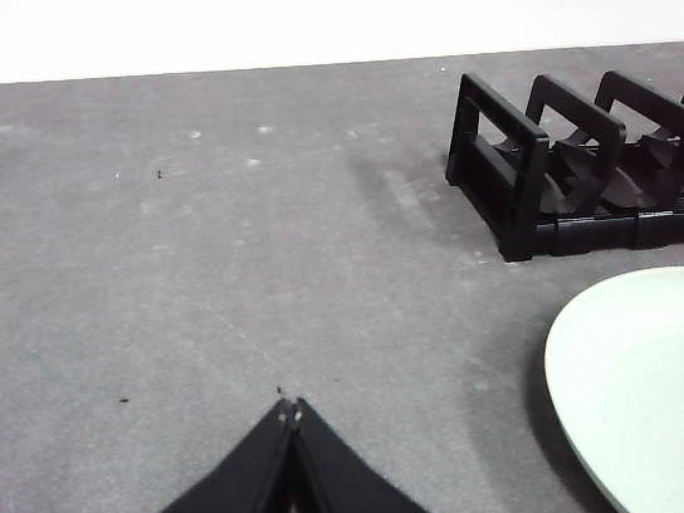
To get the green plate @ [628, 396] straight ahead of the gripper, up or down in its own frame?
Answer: Move the gripper down.
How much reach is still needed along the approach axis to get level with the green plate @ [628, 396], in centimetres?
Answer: About 10.5 centimetres.
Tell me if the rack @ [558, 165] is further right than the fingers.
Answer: yep
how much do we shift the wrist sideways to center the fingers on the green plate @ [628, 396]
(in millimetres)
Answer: Looks like 146 millimetres to the right.
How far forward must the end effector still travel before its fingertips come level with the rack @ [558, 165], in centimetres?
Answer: 27.4 centimetres.
